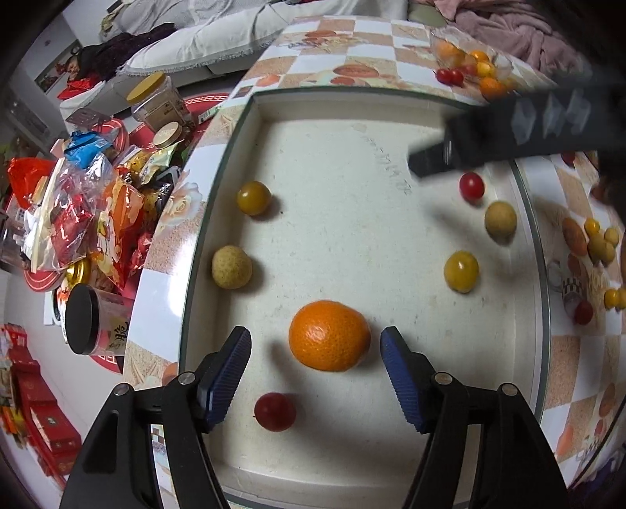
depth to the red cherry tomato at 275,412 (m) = 0.107
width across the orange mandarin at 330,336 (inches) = 1.4
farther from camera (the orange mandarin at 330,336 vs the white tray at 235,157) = white tray
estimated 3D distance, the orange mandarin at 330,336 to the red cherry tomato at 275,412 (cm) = 5.5
